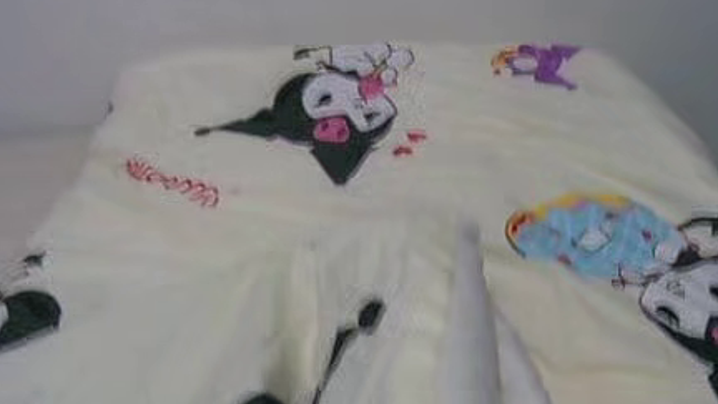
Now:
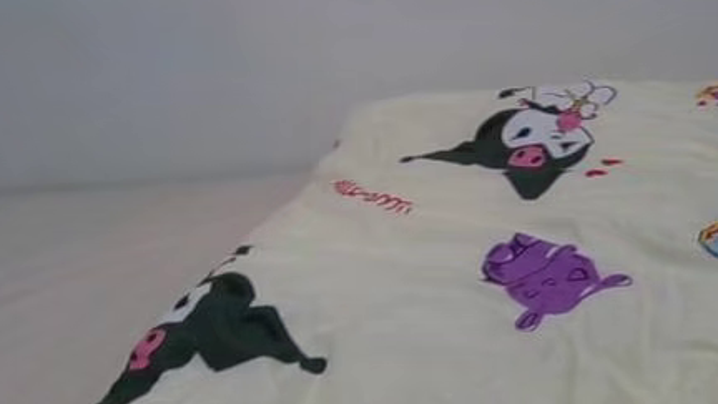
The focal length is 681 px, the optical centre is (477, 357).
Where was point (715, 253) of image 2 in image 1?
[520, 251]
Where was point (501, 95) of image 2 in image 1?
[296, 56]
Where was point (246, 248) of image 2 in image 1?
[38, 257]
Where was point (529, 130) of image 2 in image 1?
[330, 98]
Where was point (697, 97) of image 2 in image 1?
[491, 64]
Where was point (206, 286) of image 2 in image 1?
[1, 310]
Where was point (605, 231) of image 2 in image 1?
[420, 223]
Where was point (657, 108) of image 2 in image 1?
[454, 75]
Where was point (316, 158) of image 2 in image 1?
[88, 118]
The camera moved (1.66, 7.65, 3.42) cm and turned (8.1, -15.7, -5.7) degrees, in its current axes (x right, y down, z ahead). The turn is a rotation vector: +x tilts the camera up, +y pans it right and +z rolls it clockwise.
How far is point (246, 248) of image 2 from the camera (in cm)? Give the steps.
Match in image 1: (38, 257)
Lens distortion: small
Corrected for the turn = (38, 257) rotated by (-8.1, 15.7, 5.7) degrees = (277, 332)
Parallax in y = 332 - 248 = 84 px
Pixels from centre = 332 - 357 = -25 px
Depth = (focal length * move down - pixels from centre * move ahead) / parallax = (681 * 7.65 - (-25) * 3.42) / 84 = (5209.65 - (-85.5)) / 84 = 5295.15 / 84 = 63.0 cm
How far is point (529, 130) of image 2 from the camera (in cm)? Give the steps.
Match in image 1: (330, 98)
Lens distortion: small
Corrected for the turn = (330, 98) rotated by (-8.1, 15.7, 5.7) degrees = (541, 203)
Parallax in y = 203 - 130 = 73 px
Pixels from centre = 203 - 357 = -154 px
Depth = (focal length * move down - pixels from centre * move ahead) / parallax = (681 * 7.65 - (-154) * 3.42) / 73 = (5209.65 - (-526.68)) / 73 = 5736.33 / 73 = 78.6 cm
